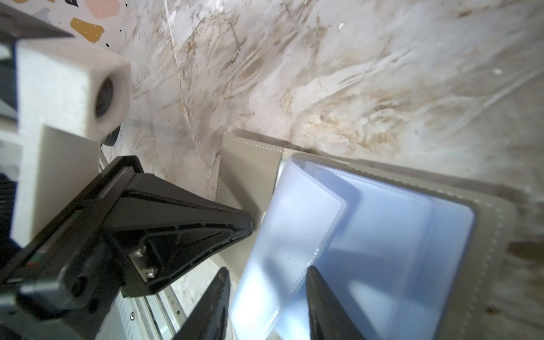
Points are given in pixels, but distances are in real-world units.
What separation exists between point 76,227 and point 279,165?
0.374 ft

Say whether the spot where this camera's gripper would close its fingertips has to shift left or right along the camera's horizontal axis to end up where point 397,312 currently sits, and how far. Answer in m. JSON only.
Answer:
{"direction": "right", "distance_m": 0.055}

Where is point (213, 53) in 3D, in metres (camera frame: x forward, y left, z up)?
(0.196, 0.057, 0.111)

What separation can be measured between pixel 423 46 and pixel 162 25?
331mm

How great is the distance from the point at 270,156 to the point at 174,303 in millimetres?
198

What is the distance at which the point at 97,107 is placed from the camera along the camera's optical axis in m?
0.08

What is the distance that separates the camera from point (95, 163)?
116 millimetres

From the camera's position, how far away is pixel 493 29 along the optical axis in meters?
0.08

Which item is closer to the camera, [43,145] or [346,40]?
[43,145]

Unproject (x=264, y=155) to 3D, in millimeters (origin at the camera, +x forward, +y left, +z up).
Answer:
(145, 3, 9)

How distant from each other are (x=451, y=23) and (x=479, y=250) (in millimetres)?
91

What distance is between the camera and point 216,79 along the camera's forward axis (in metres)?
0.19

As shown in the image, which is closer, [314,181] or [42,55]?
[42,55]

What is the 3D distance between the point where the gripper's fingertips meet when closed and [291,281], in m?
0.01

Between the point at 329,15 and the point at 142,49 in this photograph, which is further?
the point at 142,49

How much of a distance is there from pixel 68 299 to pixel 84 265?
1.2 cm

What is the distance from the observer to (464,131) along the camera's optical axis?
80 mm

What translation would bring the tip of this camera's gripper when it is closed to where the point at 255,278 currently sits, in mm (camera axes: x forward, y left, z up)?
(18, 6, -10)

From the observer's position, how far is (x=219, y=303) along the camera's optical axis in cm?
7.5

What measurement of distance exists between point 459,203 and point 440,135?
2.8 centimetres

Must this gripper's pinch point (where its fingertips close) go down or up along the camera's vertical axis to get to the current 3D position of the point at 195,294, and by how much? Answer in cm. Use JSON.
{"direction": "down", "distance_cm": 6.6}

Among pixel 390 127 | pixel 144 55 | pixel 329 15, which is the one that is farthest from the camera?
pixel 144 55

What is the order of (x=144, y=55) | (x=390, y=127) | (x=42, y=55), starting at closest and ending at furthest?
(x=42, y=55)
(x=390, y=127)
(x=144, y=55)

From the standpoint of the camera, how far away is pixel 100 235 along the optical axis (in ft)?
0.31

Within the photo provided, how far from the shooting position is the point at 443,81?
0.278 feet

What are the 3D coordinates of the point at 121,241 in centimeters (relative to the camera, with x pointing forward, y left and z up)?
(10.1, 7.8, -3.6)

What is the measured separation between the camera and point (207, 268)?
0.586 ft
